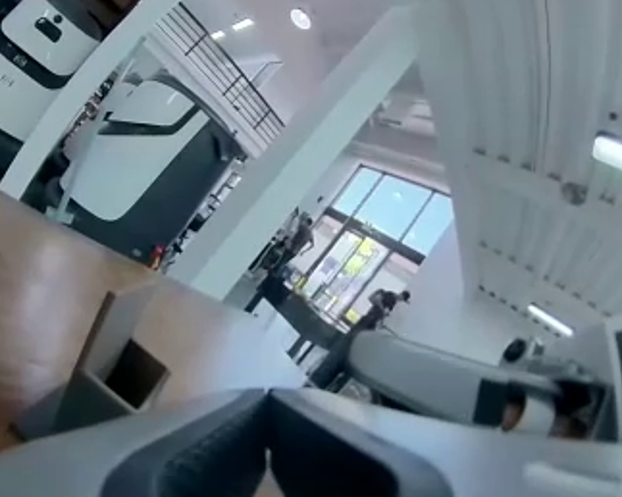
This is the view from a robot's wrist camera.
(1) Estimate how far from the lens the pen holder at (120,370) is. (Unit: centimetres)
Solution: roughly 22.0 cm
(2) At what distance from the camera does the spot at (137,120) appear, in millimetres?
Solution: roughly 1169 mm
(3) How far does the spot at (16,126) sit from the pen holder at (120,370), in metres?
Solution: roughly 1.770 m
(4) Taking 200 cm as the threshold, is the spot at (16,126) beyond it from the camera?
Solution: no
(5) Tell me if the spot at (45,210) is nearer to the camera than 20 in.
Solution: no
